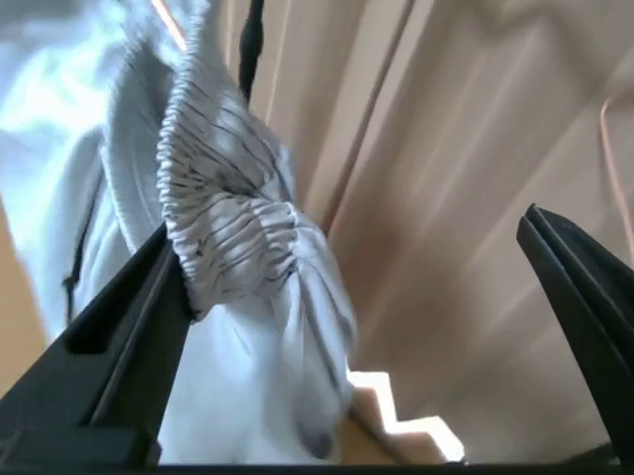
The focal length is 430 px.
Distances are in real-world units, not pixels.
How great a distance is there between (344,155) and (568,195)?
39.5 centimetres

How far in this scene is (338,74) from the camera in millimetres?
707

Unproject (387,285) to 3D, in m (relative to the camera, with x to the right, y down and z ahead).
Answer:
(0.160, 0.108, 0.959)

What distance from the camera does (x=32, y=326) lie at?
44.37 inches

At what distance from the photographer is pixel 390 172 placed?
798mm

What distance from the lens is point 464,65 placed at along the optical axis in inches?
24.03

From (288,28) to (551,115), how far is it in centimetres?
47.6

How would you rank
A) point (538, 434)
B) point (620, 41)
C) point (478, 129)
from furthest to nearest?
point (538, 434), point (478, 129), point (620, 41)

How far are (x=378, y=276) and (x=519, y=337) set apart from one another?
1.036 feet

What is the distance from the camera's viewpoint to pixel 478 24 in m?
0.566

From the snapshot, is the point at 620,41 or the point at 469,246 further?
the point at 469,246

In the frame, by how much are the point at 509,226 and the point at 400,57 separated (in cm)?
32.3

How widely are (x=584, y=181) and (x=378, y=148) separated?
1.127ft

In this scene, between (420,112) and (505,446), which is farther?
(505,446)

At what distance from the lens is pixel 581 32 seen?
491 millimetres

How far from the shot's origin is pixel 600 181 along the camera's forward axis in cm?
56.0

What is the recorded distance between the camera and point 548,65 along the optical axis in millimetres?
533

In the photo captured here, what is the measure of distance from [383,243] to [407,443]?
22.10 inches

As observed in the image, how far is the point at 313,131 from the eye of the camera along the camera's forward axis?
83.3cm

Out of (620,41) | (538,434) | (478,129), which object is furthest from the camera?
(538,434)

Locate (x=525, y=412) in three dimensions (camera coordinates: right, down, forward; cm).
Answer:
(44.5, 37.4, 89.1)

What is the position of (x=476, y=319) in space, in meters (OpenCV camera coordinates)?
(0.317, 0.164, 0.838)
